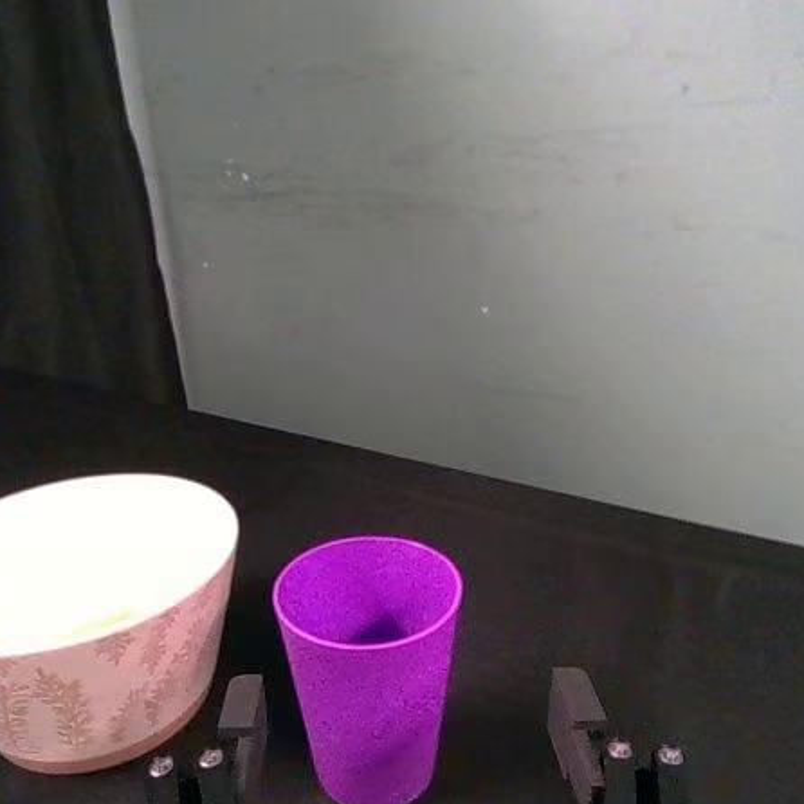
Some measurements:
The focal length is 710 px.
Measured end to end, the small smooth purple plastic cup is approximately 10 cm.
From the image, the width of the small smooth purple plastic cup is estimated at 5 cm.
Of the bowl and the small smooth purple plastic cup, the camera is closer to the small smooth purple plastic cup.
